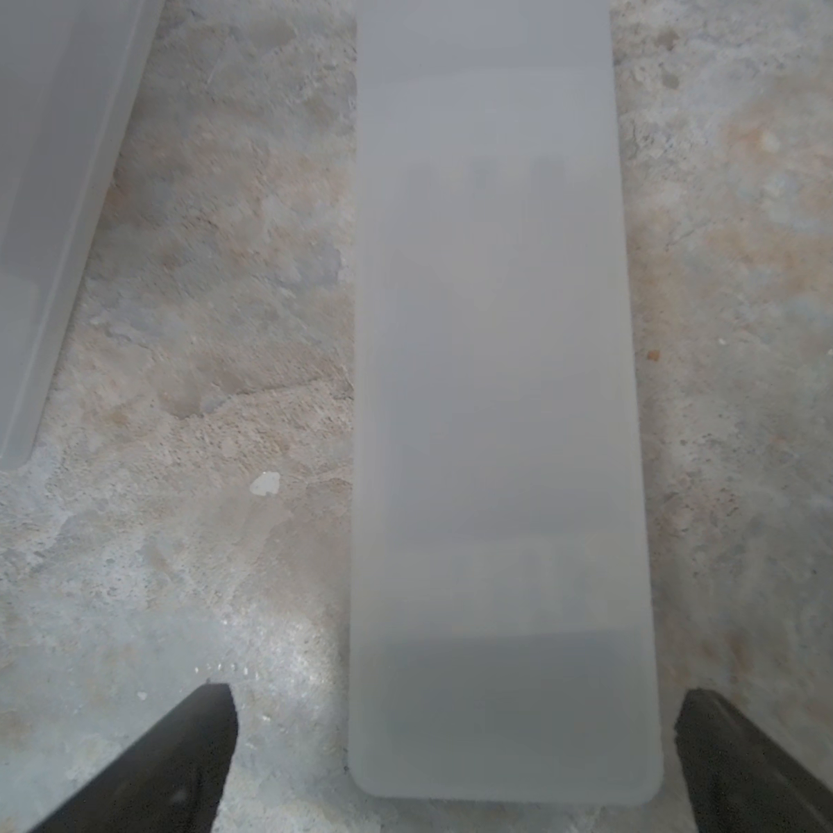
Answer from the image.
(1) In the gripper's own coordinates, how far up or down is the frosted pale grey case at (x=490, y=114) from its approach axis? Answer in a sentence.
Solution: Shift 10.6 cm up to line up.
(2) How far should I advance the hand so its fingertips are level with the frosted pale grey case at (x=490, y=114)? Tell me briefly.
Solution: 10.5 cm from the fingertips.
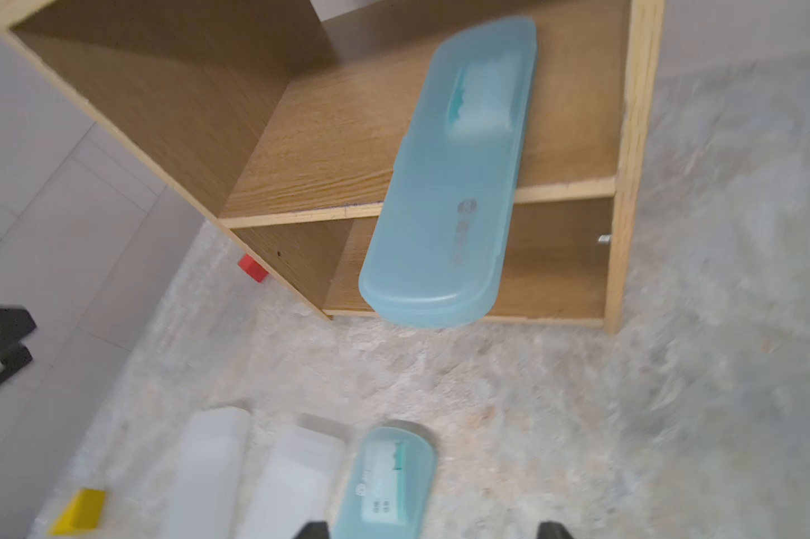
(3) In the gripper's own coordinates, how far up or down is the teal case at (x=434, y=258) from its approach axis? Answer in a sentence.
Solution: Shift 2.7 cm up to line up.
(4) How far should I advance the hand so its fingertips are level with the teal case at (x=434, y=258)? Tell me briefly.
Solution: 12.6 cm from the fingertips.
